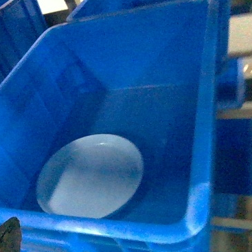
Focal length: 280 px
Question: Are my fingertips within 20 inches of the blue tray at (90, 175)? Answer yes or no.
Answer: yes

